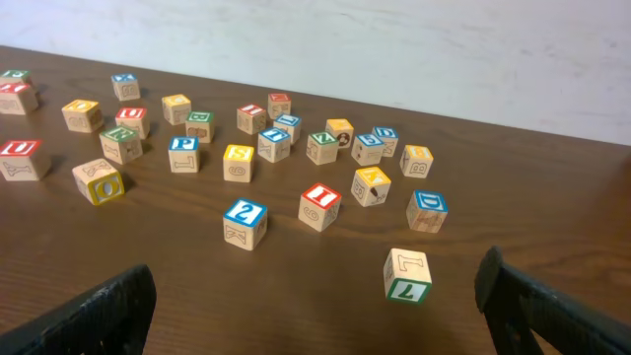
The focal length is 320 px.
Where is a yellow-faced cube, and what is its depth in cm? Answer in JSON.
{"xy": [97, 177], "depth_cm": 29.4}
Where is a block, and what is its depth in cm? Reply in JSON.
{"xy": [246, 215], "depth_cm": 27.9}
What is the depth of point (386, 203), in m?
0.367
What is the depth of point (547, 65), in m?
0.526
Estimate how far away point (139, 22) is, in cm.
55.3
